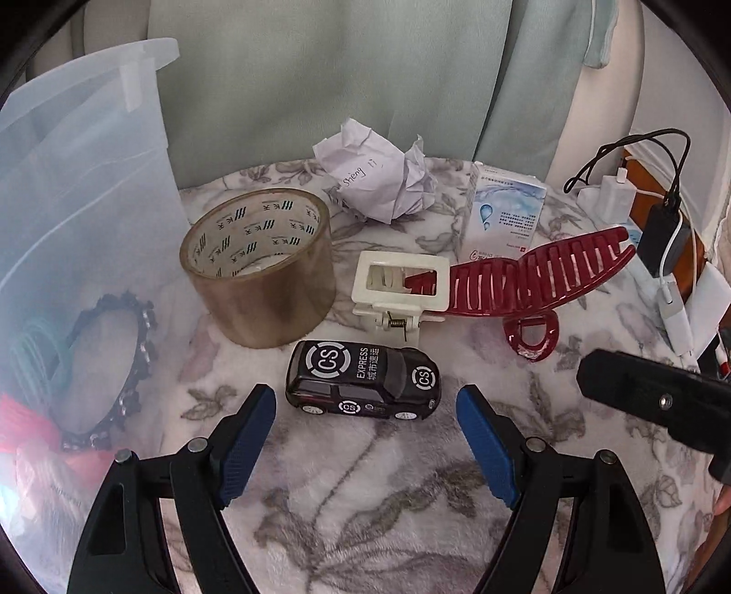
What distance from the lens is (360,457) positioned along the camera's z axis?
11.3cm

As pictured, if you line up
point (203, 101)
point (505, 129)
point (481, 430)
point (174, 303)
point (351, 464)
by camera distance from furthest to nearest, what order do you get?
point (505, 129), point (203, 101), point (174, 303), point (351, 464), point (481, 430)

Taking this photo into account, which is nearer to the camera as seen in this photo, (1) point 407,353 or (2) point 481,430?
(2) point 481,430

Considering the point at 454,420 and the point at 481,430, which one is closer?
the point at 481,430

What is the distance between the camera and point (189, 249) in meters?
0.130

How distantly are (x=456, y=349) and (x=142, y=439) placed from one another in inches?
7.21

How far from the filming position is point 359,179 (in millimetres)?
175

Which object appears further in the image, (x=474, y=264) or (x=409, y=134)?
(x=409, y=134)

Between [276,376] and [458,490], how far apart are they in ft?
0.346

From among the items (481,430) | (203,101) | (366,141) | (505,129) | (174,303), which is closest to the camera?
(481,430)

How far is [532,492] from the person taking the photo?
0.051m

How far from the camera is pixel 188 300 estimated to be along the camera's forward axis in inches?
5.78

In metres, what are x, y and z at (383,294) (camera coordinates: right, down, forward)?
(0.010, -0.010, 0.140)

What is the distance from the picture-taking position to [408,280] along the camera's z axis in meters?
0.155

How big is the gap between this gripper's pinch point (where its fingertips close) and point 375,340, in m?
0.029

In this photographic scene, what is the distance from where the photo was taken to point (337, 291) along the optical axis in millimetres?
173

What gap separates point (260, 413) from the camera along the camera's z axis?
96 millimetres

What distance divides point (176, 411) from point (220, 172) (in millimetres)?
283

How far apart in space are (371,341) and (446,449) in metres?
0.069

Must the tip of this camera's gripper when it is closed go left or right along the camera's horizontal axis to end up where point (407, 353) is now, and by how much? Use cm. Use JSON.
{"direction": "right", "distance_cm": 2.0}

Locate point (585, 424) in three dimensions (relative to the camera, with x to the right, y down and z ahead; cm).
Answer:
(12.6, 6.3, 11.2)

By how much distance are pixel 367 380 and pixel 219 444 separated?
6.2 centimetres

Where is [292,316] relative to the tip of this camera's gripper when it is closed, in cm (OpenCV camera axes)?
(-3.6, -3.3, 1.1)

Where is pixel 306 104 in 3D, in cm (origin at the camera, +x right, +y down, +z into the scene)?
(-5.9, -21.8, 22.7)

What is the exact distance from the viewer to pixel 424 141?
0.261 meters

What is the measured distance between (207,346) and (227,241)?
0.230 ft

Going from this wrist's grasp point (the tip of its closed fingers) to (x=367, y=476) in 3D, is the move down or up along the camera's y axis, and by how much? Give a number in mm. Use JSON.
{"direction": "down", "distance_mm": 36}
